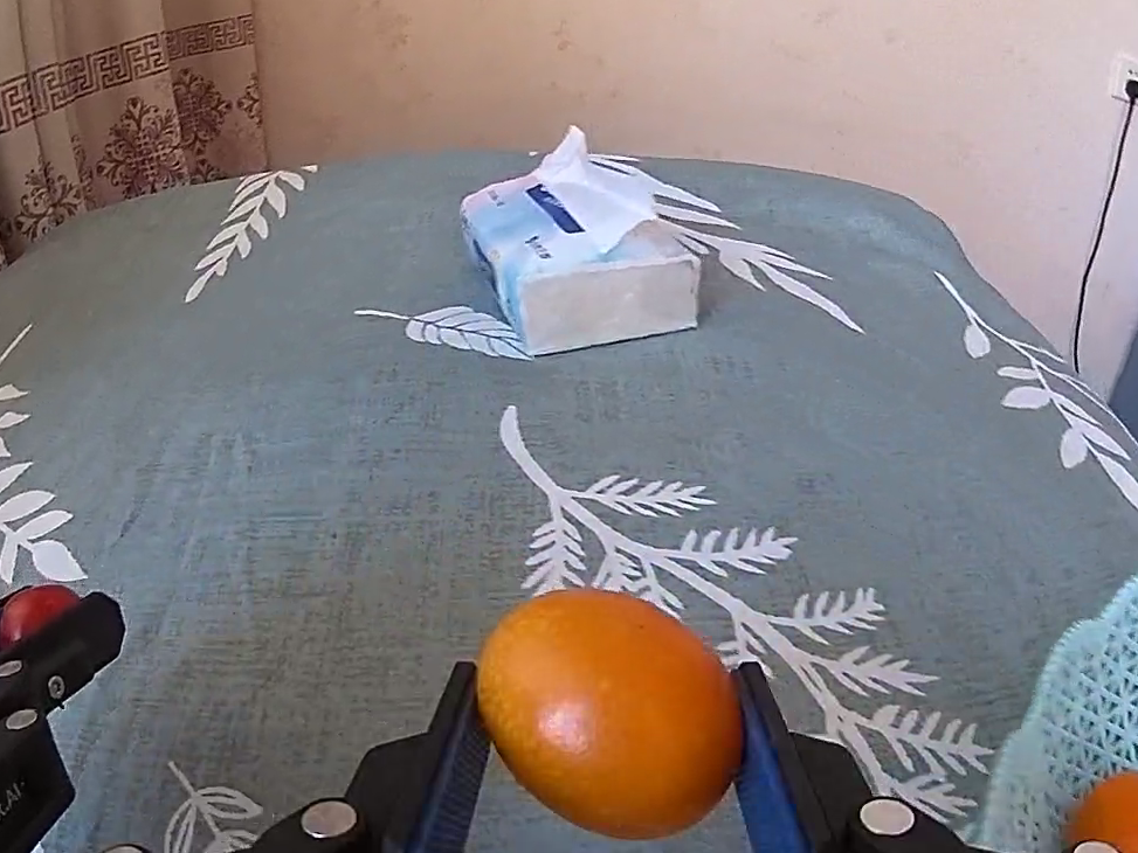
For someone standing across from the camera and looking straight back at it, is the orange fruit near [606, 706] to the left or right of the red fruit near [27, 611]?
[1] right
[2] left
2
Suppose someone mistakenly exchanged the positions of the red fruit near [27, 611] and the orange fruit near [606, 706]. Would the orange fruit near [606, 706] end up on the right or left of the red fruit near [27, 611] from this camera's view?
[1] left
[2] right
1
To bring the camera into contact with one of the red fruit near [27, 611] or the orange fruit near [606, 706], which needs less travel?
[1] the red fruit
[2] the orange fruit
2
